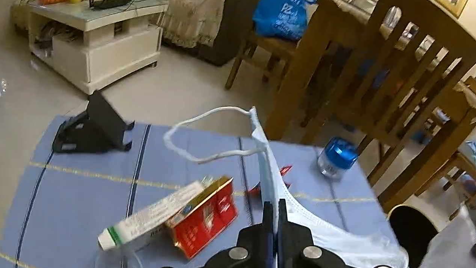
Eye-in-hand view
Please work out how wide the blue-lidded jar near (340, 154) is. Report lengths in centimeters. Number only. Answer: 8.2
